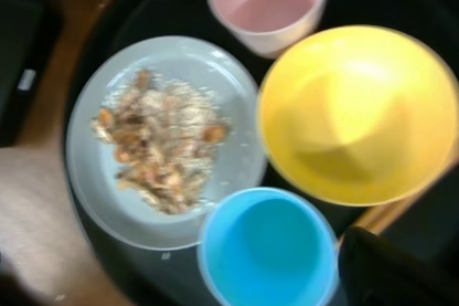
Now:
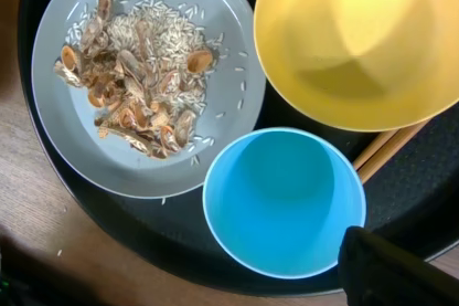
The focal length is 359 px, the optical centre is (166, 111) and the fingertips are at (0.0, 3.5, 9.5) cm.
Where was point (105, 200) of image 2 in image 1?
[113, 249]
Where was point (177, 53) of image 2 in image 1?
[194, 125]
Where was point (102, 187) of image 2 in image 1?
[112, 234]
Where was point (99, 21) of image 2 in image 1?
[134, 92]
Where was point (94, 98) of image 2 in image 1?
[118, 154]
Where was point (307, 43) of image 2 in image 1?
[304, 129]
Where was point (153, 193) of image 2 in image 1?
[158, 245]
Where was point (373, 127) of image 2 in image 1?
[356, 202]
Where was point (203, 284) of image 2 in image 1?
out of view
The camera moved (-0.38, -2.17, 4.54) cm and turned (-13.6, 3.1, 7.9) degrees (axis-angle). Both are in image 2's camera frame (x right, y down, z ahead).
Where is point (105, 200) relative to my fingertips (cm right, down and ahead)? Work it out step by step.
Same point in image 1: (113, 249)
Lens distortion: small
Without the rotation = (113, 249) rotated by (13.6, -3.1, -7.9) degrees = (110, 166)
Shift in y = 166 - 200 = -34 px
Pixels from centre = 166 - 111 = 55 px
Depth = (focal length * move down - pixels from centre * move ahead) / shift = (359 * (-2.17) - 55 * 4.54) / (-34) = (-779.03 - 249.7) / (-34) = -1028.73 / (-34) = 30.3 cm
Right of the camera = (x - centre x) * depth / focal length = (105 - 166) * 30.3 / 359 = -5.1 cm
Down from the camera = (y - centre y) * depth / focal length = (200 - 111) * 30.3 / 359 = 7.5 cm
Offset = (right, down, depth) - fingertips = (-5.1, 7.5, 30.3) - (0.0, 3.5, 9.5) = (-5.1, 4.0, 20.8) cm
Between the fingers? no
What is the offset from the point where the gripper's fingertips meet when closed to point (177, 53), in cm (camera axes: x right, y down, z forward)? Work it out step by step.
Same point in image 1: (194, 125)
Lens distortion: small
Without the rotation = (194, 125) rotated by (13.6, -3.1, -7.9) degrees = (171, 36)
Shift in y = 36 - 53 = -17 px
Pixels from centre = 36 - 111 = -75 px
Depth = (focal length * move down - pixels from centre * move ahead) / shift = (359 * (-2.17) - (-75) * 4.54) / (-17) = (-779.03 - (-340.5)) / (-17) = -438.53 / (-17) = 25.8 cm
Right of the camera = (x - centre x) * depth / focal length = (177 - 166) * 25.8 / 359 = 0.8 cm
Down from the camera = (y - centre y) * depth / focal length = (53 - 111) * 25.8 / 359 = -4.2 cm
Offset = (right, down, depth) - fingertips = (0.8, -4.2, 25.8) - (0.0, 3.5, 9.5) = (0.8, -7.7, 16.3) cm
Between the fingers? no
